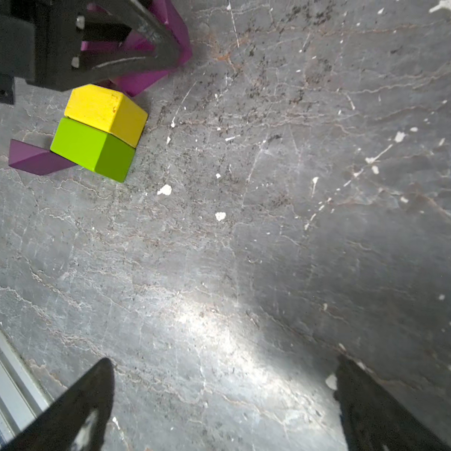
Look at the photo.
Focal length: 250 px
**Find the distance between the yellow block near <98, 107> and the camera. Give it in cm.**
about 19.4 centimeters

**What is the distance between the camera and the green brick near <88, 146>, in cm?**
about 19.3 centimeters

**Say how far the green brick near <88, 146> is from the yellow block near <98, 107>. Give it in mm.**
about 29 millimeters

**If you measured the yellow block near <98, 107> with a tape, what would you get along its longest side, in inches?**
about 2.5 inches

